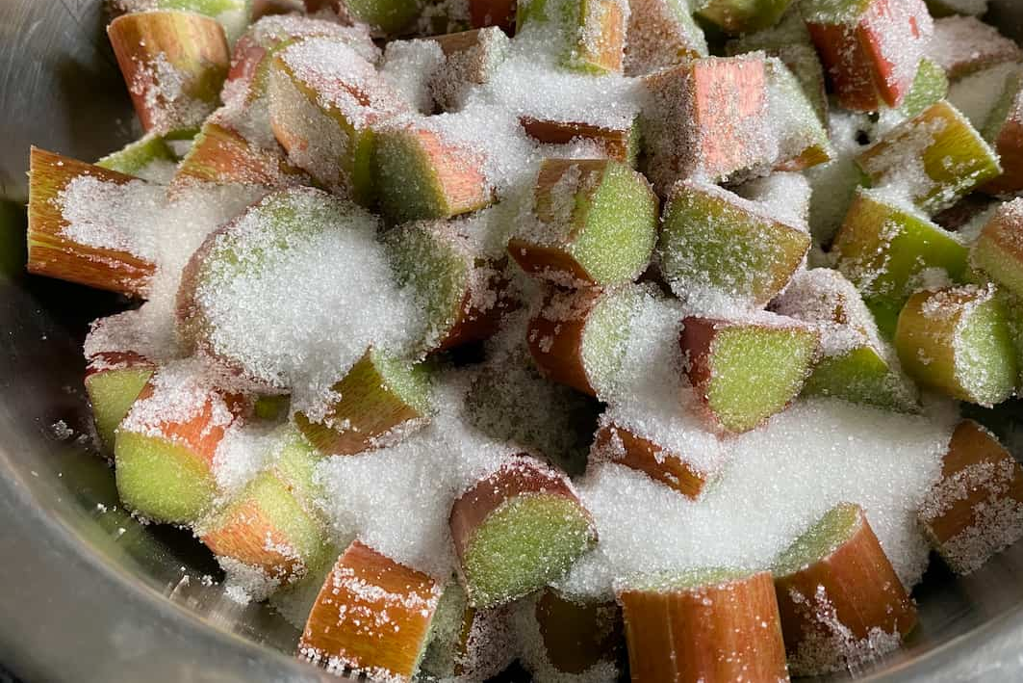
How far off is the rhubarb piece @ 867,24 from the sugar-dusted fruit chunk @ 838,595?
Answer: Looks like 10.6 cm.
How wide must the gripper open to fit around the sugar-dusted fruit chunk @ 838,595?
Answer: 2.5 cm wide.
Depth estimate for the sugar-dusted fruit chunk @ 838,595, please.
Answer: That's 20.9 cm.
